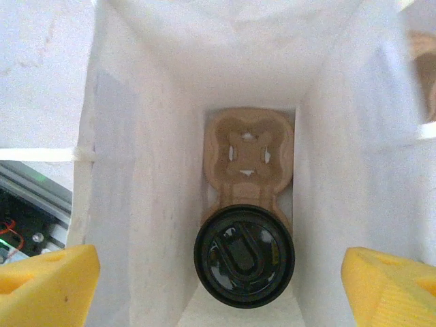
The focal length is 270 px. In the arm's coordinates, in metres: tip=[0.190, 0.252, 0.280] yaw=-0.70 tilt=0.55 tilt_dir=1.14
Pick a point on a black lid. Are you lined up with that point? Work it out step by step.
Black lid: at (244, 256)
Spot straight below the gripper: (245, 213)
Error right in the picture ≈ -0.001 m
Error up in the picture ≈ -0.035 m
Picture right, in the arm's axes = (cos(yaw), sin(yaw)) = (cos(-0.70), sin(-0.70)) = (0.765, -0.644)
Picture up, in the arm's axes = (-sin(yaw), cos(yaw)) = (0.644, 0.765)
Move = error right * picture right + error up * picture up = -0.001 * (0.765, -0.644) + (-0.035) * (0.644, 0.765) = (-0.023, -0.026) m
Target = tip + move = (0.190, 0.252) + (-0.023, -0.026) = (0.167, 0.226) m
Distance to move = sqrt((-0.023)^2 + (-0.026)^2) = 0.035 m
Lined up (within 0.02 m)? 0.035 >= 0.02, so no
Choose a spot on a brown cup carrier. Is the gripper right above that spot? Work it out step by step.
Brown cup carrier: at (248, 148)
Spot straight below the gripper: (245, 213)
Error right in the picture ≈ -0.001 m
Error up in the picture ≈ 0.066 m
Picture right, in the arm's axes = (cos(yaw), sin(yaw)) = (cos(-0.70), sin(-0.70)) = (0.765, -0.644)
Picture up, in the arm's axes = (-sin(yaw), cos(yaw)) = (0.644, 0.765)
Move = error right * picture right + error up * picture up = -0.001 * (0.765, -0.644) + 0.066 * (0.644, 0.765) = (0.042, 0.051) m
Target = tip + move = (0.190, 0.252) + (0.042, 0.051) = (0.232, 0.303) m
Distance to move = sqrt(0.042^2 + 0.051^2) = 0.066 m
Lined up (within 0.02 m)? 0.066 >= 0.02, so no
